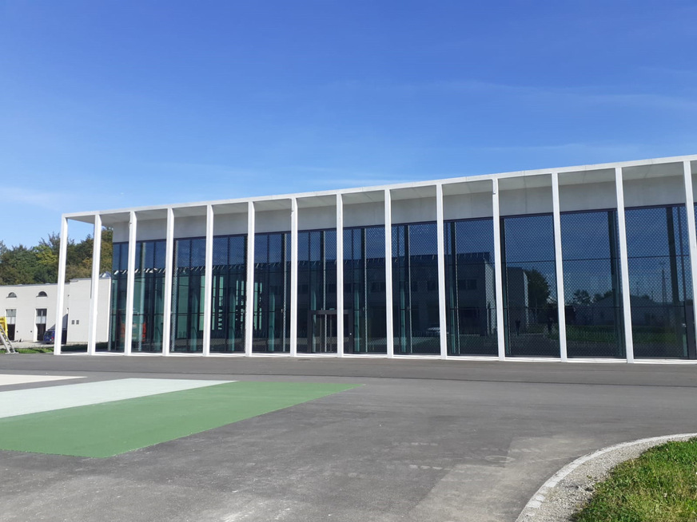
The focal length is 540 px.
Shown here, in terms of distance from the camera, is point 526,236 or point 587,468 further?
point 526,236

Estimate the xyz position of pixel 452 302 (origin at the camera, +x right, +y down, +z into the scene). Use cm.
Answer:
(556, 219, 2894)

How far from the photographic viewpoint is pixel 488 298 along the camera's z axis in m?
28.2

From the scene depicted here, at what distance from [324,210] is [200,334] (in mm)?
10854

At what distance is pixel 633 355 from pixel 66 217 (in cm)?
3473

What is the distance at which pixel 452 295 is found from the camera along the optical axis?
2898 cm

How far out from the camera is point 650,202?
1046 inches

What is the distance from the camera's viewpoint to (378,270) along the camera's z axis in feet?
100

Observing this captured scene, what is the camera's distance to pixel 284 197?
104 ft

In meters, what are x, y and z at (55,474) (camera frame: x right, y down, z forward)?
(-3.59, 2.62, 6.66)

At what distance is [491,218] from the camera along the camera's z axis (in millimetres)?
29266

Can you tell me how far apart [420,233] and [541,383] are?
15132 millimetres

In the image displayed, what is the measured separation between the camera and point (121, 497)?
18.8 feet

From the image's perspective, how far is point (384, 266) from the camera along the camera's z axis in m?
30.5

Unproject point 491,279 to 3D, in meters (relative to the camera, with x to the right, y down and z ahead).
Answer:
(7.45, 0.98, 28.34)

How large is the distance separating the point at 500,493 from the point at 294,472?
2.46 metres

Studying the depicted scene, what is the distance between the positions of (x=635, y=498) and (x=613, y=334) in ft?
76.3

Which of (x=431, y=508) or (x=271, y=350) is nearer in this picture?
(x=431, y=508)

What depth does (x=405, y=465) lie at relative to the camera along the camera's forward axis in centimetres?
691

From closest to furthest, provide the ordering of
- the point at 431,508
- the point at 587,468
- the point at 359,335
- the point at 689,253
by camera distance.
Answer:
the point at 431,508
the point at 587,468
the point at 689,253
the point at 359,335

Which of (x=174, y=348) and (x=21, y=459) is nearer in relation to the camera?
(x=21, y=459)

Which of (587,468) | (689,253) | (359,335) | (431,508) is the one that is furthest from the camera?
(359,335)

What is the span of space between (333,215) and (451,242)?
7329mm
